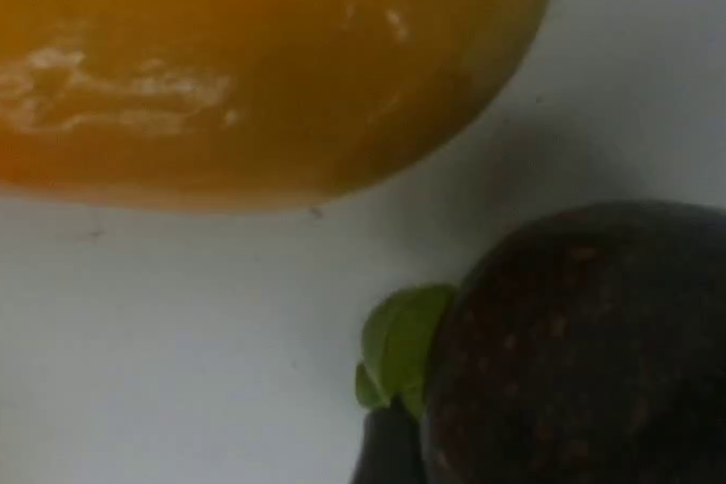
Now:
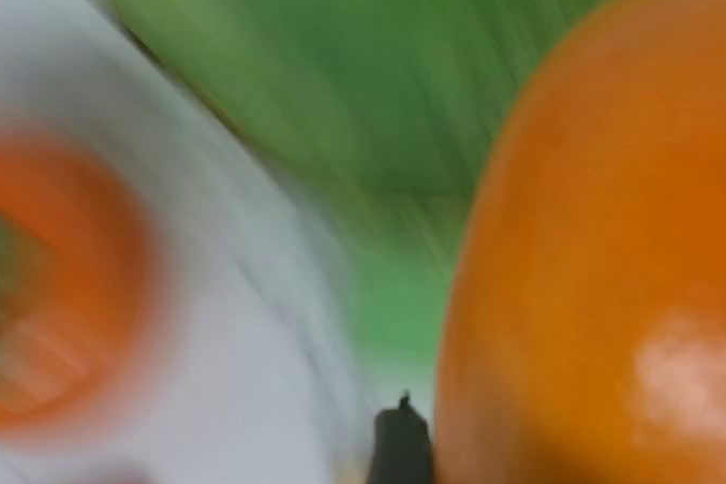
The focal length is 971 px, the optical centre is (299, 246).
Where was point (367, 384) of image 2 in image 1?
out of view
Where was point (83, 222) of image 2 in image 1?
out of view
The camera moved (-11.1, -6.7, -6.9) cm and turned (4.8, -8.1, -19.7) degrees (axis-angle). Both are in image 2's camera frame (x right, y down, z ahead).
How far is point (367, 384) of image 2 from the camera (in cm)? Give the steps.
Match in image 1: out of view, so can't triangulate
Estimated depth ≈ 28.6 cm
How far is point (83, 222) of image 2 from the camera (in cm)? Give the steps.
Match in image 1: out of view, so can't triangulate
Estimated depth ≈ 25.3 cm
